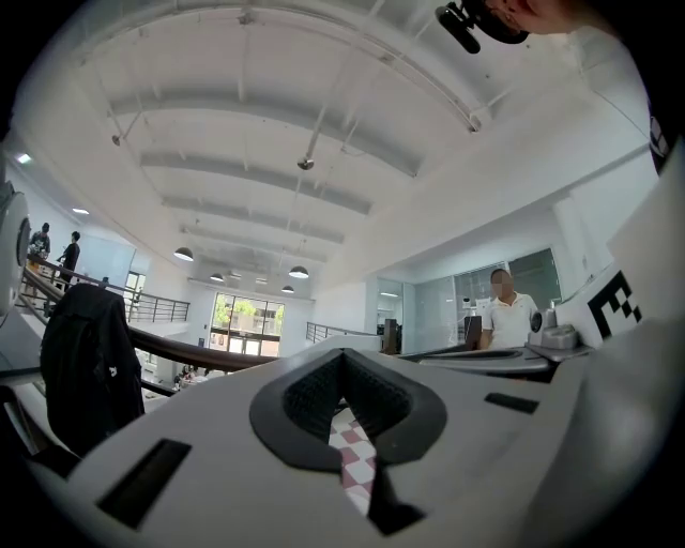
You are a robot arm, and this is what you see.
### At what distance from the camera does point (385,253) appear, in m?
2.95

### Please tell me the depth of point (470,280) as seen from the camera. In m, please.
3.10

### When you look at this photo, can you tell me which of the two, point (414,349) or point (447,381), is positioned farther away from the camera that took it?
point (414,349)

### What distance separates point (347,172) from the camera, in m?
2.73

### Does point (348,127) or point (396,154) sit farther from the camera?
point (396,154)

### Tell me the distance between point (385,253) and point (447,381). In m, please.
3.03

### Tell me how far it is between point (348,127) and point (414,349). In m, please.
5.12

